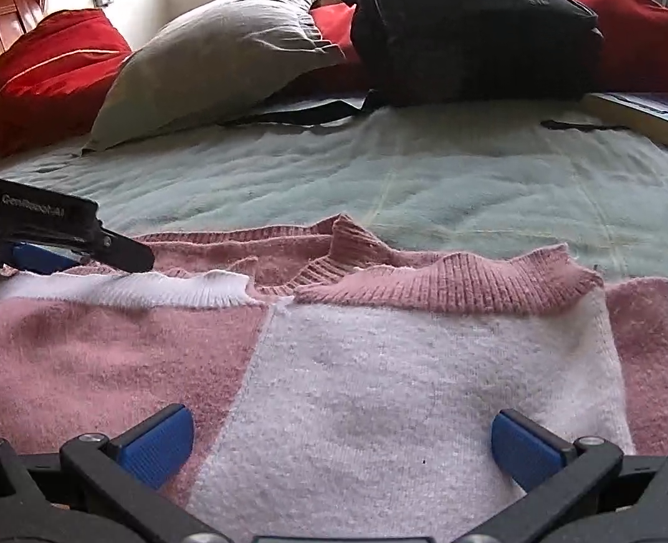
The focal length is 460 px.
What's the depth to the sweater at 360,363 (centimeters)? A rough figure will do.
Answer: approximately 16 cm
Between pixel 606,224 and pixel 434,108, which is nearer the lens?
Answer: pixel 606,224
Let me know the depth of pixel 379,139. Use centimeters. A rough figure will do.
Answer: approximately 47 cm
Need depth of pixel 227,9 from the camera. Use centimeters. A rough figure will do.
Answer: approximately 75 cm
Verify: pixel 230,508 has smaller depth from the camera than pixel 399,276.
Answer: yes
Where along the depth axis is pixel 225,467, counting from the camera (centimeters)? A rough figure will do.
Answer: approximately 13 cm
